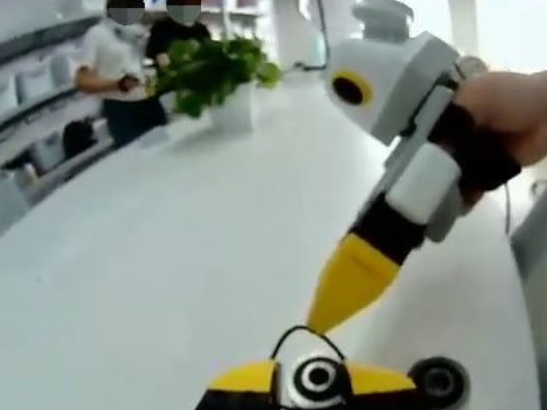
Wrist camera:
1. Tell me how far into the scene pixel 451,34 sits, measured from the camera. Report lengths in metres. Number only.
3.383
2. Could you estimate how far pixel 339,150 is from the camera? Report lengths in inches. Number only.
19.7
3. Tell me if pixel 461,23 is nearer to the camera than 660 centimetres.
Yes.
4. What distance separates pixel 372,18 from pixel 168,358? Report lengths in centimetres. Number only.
27.4
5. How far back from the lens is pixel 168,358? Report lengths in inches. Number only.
7.5
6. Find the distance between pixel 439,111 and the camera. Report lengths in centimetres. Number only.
11.4
